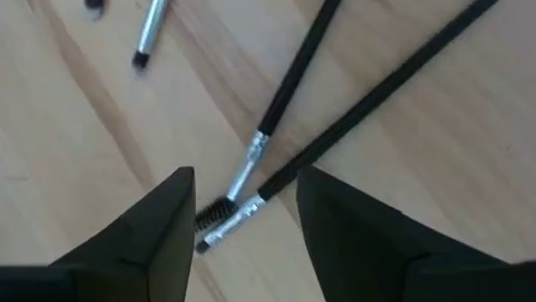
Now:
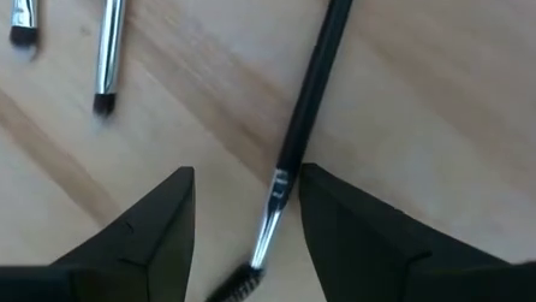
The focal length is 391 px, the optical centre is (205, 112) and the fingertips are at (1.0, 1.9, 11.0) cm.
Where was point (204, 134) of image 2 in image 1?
[205, 95]
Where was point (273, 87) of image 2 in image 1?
[262, 73]
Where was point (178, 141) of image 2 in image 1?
[186, 98]
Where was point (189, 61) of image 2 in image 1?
[205, 43]
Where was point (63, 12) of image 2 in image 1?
out of view
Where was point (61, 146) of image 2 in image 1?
[105, 84]
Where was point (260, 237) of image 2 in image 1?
[235, 180]
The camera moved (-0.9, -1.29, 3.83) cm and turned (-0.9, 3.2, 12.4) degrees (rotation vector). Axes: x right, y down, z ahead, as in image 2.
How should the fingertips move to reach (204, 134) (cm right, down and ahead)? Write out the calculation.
In image 1: (205, 95)
Lens distortion: small
Without the rotation = (205, 95) rotated by (0.9, -3.2, -12.4) degrees = (179, 92)
Disparity in y = 92 - 134 = -42 px
Pixels from centre = 92 - 112 = -20 px
Depth = (focal length · move down - pixels from centre · move ahead) / disparity = (391 · (-1.29) - (-20) · 3.83) / (-42) = (-504.39 - (-76.6)) / (-42) = -427.79 / (-42) = 10.2 cm
Right of the camera = (x - centre x) · depth / focal length = (204 - 205) · 10.2 / 391 = 0.0 cm
Down from the camera = (y - centre y) · depth / focal length = (134 - 112) · 10.2 / 391 = 0.6 cm
From the fingertips = (right, down, depth) - fingertips = (0.0, 0.6, 10.2) - (1.0, 1.9, 11.0) = (-1.0, -1.3, -0.8) cm
Between the fingers? maybe
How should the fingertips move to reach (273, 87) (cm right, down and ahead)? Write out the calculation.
In image 1: (262, 73)
Lens distortion: small
Without the rotation = (262, 73) rotated by (0.9, -3.2, -12.4) degrees = (230, 58)
Disparity in x = 230 - 273 = -43 px
Pixels from centre = 230 - 205 = 25 px
Depth = (focal length · move right - pixels from centre · move ahead) / disparity = (391 · (-0.9) - 25 · 3.83) / (-43) = (-351.9 - 95.75) / (-43) = -447.65 / (-43) = 10.4 cm
Right of the camera = (x - centre x) · depth / focal length = (273 - 205) · 10.4 / 391 = 1.8 cm
Down from the camera = (y - centre y) · depth / focal length = (87 - 112) · 10.4 / 391 = -0.7 cm
From the fingertips = (right, down, depth) - fingertips = (1.8, -0.7, 10.4) - (1.0, 1.9, 11.0) = (0.8, -2.6, -0.6) cm
Between the fingers? no
